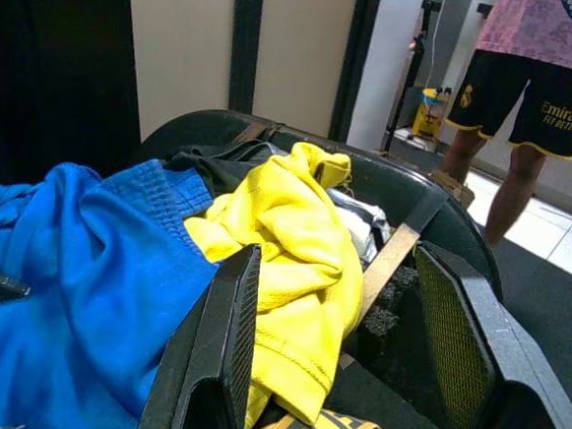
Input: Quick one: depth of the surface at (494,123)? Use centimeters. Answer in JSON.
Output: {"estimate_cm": 105.8}
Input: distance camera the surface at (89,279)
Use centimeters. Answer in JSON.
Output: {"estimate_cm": 17.6}
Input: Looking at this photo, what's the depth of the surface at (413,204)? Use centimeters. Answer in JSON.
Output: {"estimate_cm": 33.0}
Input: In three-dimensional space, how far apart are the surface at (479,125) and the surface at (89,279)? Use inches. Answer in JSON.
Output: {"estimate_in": 44.1}
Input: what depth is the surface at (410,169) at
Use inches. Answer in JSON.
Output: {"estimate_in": 13.5}
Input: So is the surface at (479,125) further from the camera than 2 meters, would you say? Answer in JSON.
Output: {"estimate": false}
